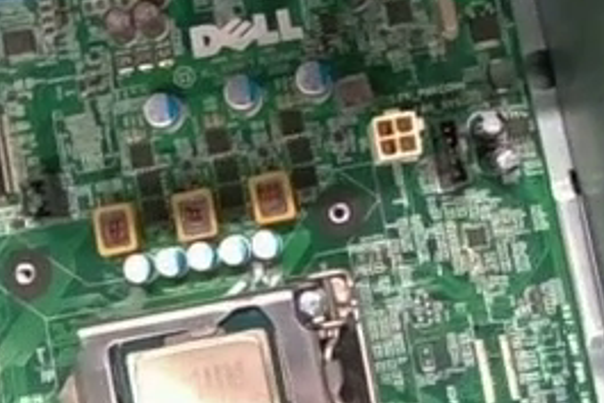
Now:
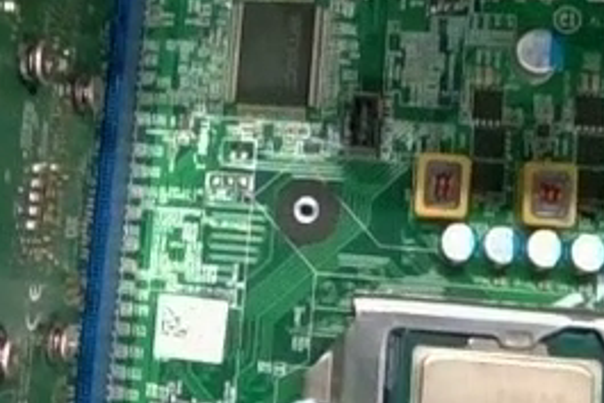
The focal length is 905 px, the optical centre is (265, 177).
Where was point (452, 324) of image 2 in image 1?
[152, 330]
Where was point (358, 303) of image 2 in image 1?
[82, 333]
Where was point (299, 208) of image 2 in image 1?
[20, 273]
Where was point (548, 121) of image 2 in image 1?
[189, 157]
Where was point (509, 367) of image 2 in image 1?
[197, 351]
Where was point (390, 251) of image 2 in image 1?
[98, 287]
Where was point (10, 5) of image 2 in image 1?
out of view
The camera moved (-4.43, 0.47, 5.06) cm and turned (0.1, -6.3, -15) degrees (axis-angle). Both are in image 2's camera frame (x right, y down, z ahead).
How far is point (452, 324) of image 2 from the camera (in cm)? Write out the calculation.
Same point in image 1: (152, 330)
Lens distortion: small
Without the rotation = (152, 330) rotated by (-0.1, 6.3, 15) degrees = (215, 309)
Parallax in x = 215 - 452 = -237 px
Pixels from centre = 215 - 265 = -50 px
Depth = (focal length · move right - pixels from centre · move ahead) / parallax = (905 · (-4.43) - (-50) · 5.06) / (-237) = (-4009.15 - (-253)) / (-237) = -3756.15 / (-237) = 15.8 cm
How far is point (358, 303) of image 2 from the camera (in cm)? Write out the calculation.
Same point in image 1: (82, 333)
Lens distortion: small
Without the rotation = (82, 333) rotated by (-0.1, 6.3, 15) degrees = (149, 293)
Parallax in x = 149 - 358 = -209 px
Pixels from centre = 149 - 265 = -116 px
Depth = (focal length · move right - pixels from centre · move ahead) / parallax = (905 · (-4.43) - (-116) · 5.06) / (-209) = (-4009.15 - (-586.96)) / (-209) = -3422.19 / (-209) = 16.4 cm
